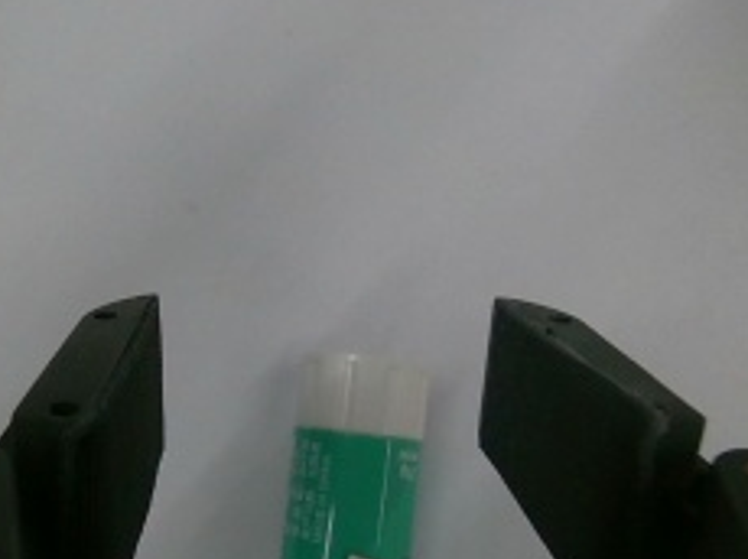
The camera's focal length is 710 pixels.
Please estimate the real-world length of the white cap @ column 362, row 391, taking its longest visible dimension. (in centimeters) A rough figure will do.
2 centimeters

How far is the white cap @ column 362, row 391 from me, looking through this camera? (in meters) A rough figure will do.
0.13 meters

